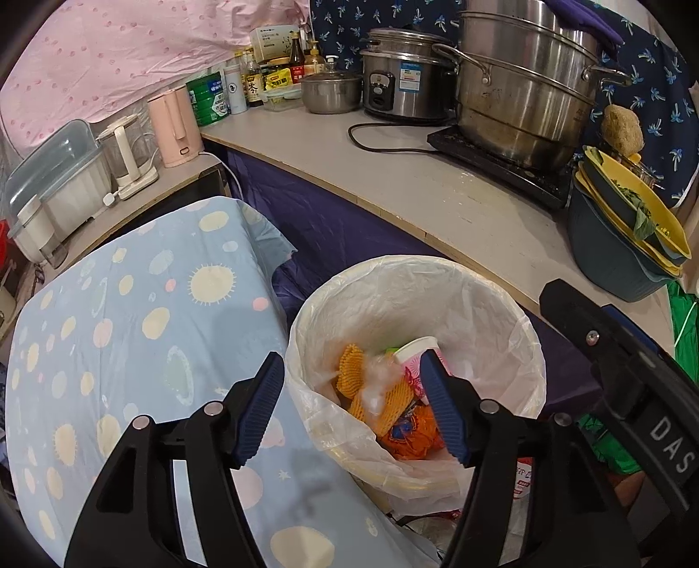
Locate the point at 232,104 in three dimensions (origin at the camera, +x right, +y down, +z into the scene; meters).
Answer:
(-0.413, -0.626, 0.722)

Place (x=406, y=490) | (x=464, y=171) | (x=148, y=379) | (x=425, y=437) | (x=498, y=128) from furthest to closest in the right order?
(x=464, y=171) > (x=498, y=128) > (x=425, y=437) > (x=148, y=379) > (x=406, y=490)

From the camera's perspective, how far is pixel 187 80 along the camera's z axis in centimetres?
61.7

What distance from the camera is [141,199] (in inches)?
20.78

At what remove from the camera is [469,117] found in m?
0.377

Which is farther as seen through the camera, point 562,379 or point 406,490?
point 562,379

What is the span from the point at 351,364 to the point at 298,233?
47.3 cm

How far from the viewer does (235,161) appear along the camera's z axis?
0.746 m

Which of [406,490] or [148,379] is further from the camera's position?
[148,379]

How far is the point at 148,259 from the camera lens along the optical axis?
331mm

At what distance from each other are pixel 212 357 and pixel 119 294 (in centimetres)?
21.0

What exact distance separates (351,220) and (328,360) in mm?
309

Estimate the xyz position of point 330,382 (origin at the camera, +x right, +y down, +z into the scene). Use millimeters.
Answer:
(-26, 128, 330)

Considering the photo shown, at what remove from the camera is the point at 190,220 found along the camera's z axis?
392 mm

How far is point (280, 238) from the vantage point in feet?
1.743

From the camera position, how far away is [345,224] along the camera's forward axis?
1.838ft

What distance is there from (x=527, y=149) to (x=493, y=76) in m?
0.136

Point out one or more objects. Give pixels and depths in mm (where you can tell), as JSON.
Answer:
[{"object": "crumpled clear plastic bag", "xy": [378, 376]}, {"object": "pink kettle", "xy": [173, 127], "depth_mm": 539}, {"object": "pink-and-white paper cup", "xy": [415, 350]}, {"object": "white liner", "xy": [415, 271], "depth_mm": 314}, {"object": "rice cooker", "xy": [406, 83], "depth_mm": 489}]
